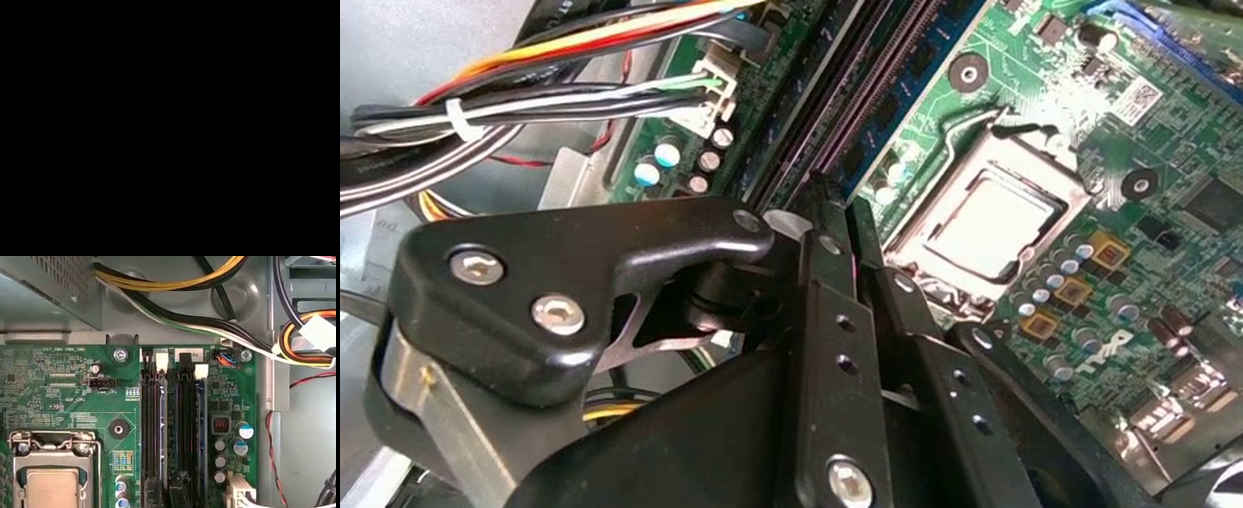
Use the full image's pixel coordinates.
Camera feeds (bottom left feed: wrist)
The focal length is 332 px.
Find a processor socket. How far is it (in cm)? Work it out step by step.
Location: (52, 492)
Edge pixels: (25, 497), (77, 497)
Size in pixels = 77 - 25 = 52 px
Actual size ~ 3.0 cm
Distance = focal length * actual size / size in pixels = 332 * 3.0 / 52 = 19.2 cm
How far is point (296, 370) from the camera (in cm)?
20.4
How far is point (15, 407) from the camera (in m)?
0.194
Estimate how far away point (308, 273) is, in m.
0.196
